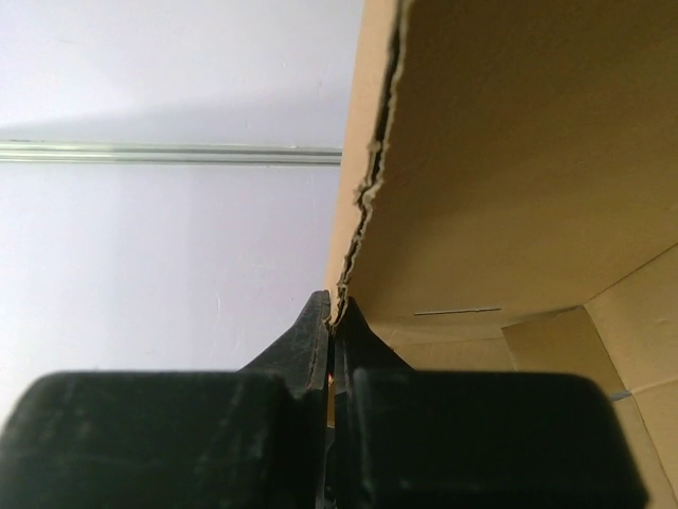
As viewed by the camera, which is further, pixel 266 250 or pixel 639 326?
pixel 266 250

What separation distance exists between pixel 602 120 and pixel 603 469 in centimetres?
12.1

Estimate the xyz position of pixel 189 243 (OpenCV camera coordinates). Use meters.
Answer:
(-0.292, -0.021, 0.797)

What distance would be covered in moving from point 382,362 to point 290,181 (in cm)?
80.9

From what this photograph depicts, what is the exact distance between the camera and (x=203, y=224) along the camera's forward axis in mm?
813

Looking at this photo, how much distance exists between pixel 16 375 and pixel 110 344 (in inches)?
5.91

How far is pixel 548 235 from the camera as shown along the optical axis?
17.7cm

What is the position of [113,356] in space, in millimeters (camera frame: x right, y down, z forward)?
(-396, 179, 719)

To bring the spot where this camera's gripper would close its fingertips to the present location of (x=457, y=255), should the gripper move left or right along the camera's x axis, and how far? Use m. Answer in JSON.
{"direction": "right", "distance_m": 0.053}

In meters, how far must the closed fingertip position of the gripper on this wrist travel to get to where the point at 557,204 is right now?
0.093

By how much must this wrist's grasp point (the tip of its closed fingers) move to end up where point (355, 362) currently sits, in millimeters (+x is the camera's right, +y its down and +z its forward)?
(6, 4, -63)

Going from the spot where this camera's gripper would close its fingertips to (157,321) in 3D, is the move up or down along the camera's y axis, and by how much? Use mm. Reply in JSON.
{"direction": "down", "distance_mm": 105}

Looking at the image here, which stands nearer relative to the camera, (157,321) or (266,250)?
(157,321)

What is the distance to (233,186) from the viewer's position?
0.845 metres

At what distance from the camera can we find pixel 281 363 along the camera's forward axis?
3.35 inches

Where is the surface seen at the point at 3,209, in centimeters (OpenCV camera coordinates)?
(-62.3, -8.2, 75.9)

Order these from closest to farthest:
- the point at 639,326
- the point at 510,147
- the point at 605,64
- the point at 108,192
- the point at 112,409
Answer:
the point at 112,409 → the point at 605,64 → the point at 510,147 → the point at 639,326 → the point at 108,192

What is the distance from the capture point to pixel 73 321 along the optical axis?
2.378 feet

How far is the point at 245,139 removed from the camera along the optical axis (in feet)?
2.705

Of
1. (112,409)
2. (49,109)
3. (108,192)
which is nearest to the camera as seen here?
(112,409)

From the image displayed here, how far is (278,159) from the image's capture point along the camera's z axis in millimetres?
866

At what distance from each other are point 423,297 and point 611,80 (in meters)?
0.128

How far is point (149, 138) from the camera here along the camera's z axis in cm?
79.5

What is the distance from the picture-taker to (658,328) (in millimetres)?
224

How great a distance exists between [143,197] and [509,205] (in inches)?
31.45

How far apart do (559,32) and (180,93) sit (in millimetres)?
699

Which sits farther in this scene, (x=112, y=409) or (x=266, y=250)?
(x=266, y=250)
